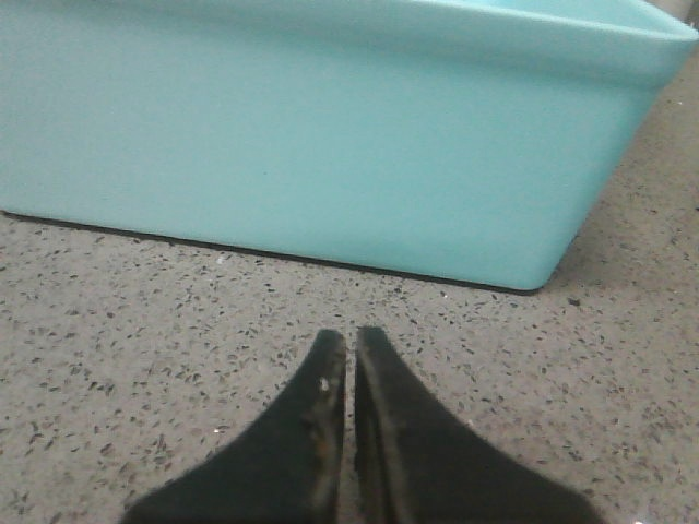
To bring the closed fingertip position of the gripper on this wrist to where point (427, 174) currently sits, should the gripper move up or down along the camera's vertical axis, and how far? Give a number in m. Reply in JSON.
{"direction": "up", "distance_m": 0.056}

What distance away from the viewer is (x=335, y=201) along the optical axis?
0.195 metres

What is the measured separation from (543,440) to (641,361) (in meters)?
0.060

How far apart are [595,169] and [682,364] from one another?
0.084 m

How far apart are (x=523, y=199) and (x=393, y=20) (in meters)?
0.076

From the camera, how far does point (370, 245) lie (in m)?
0.208

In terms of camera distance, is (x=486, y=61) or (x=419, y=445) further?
(x=486, y=61)

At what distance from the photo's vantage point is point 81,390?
161 mm

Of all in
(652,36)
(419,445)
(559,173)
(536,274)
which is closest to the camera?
(419,445)

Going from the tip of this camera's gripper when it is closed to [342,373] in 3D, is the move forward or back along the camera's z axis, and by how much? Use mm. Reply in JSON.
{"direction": "back", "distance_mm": 27}

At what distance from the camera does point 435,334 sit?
19.7 centimetres

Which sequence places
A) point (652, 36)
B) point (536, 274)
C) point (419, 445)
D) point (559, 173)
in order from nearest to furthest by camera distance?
point (419, 445), point (652, 36), point (559, 173), point (536, 274)

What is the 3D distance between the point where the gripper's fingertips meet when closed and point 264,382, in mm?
62

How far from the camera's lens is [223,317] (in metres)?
0.191

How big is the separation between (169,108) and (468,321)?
0.428 feet

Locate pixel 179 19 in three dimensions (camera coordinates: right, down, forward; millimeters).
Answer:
(-49, -64, 157)

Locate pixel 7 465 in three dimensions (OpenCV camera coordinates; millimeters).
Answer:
(-89, 58, 140)

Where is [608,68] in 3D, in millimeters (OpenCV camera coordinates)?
(74, -49, 155)

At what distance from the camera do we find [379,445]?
0.250 ft

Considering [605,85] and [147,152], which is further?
[147,152]

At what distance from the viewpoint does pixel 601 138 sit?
0.559 feet

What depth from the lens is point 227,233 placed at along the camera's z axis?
0.693 ft

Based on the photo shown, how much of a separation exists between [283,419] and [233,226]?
5.55 inches

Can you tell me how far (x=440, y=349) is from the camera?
191mm

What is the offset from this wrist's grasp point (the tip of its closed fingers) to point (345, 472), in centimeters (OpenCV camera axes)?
(-0.1, 3.2, 3.5)

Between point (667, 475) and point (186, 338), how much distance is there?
15.6 cm

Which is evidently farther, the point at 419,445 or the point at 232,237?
the point at 232,237
